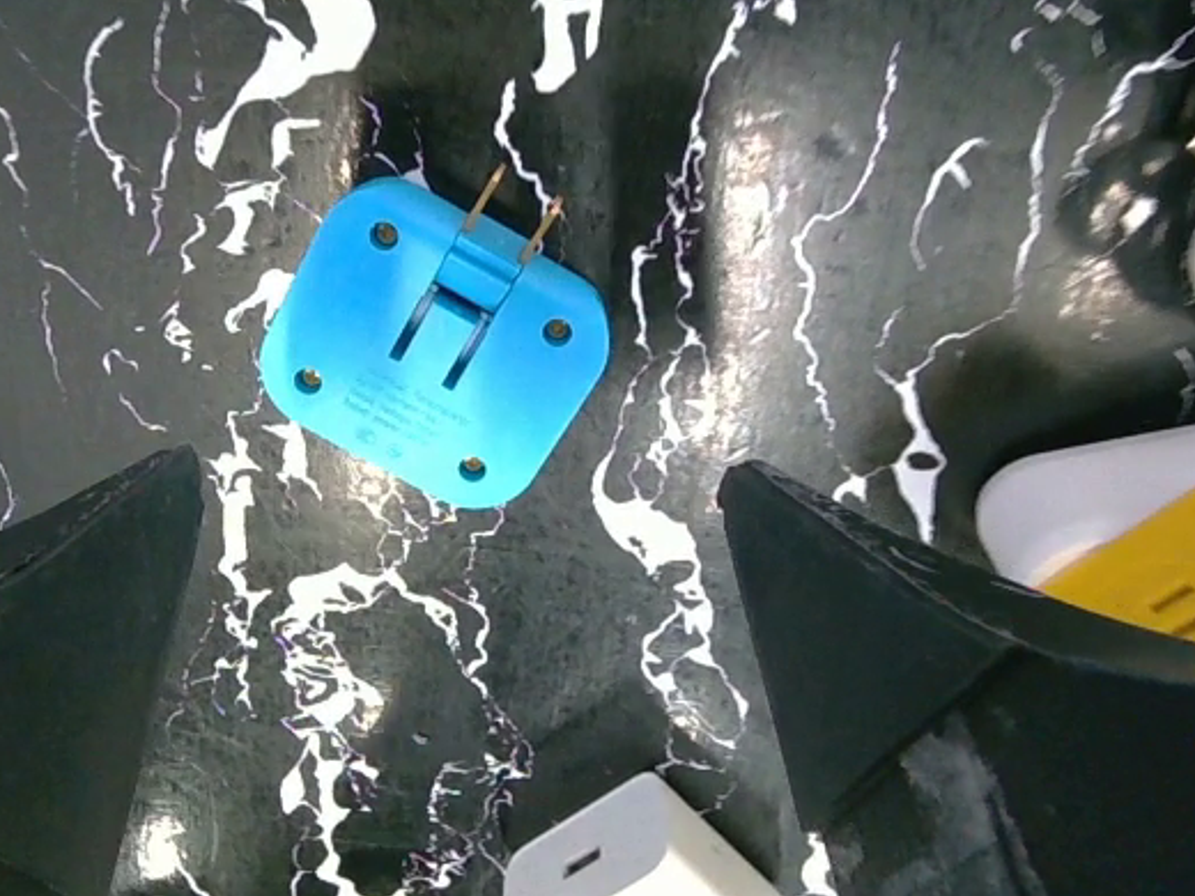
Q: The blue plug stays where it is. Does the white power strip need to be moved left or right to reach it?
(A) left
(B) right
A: A
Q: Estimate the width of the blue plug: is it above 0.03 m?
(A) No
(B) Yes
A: B
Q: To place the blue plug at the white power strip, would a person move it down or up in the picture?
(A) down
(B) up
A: A
